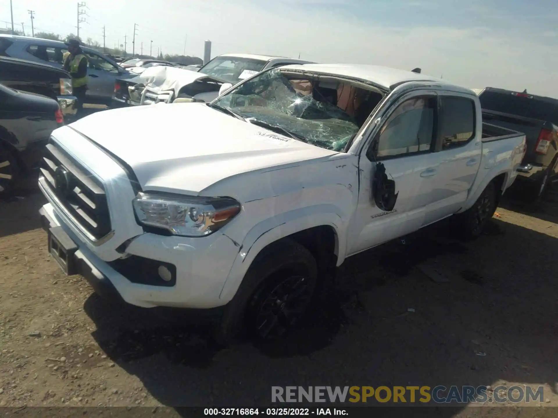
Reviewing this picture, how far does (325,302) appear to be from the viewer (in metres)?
3.75

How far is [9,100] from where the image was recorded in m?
4.84

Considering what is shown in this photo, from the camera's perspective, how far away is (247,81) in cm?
433

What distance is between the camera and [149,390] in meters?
2.60

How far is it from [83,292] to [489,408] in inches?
120

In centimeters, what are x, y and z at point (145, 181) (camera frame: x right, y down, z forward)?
(-74, -15, 240)

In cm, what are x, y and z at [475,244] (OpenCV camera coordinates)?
(256, 46, 566)

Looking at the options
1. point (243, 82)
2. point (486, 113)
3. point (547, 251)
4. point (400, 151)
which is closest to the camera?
point (400, 151)

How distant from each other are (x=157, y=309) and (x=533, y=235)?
5788 millimetres

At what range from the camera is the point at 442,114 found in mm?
4039

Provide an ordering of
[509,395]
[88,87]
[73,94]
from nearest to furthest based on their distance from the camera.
1. [509,395]
2. [73,94]
3. [88,87]

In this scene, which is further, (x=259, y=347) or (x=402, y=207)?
(x=402, y=207)

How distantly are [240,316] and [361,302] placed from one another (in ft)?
4.95

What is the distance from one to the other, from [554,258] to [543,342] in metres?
2.30

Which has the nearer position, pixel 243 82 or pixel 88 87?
pixel 243 82

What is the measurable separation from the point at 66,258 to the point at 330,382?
6.16 ft

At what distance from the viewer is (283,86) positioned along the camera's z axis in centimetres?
411

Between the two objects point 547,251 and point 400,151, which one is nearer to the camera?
point 400,151

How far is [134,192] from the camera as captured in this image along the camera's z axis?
2.38 meters

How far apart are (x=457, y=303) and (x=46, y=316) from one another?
138 inches

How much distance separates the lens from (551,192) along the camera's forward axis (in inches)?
364

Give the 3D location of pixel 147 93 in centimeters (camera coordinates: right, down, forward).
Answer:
(-240, -212, 793)

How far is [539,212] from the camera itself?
761 cm
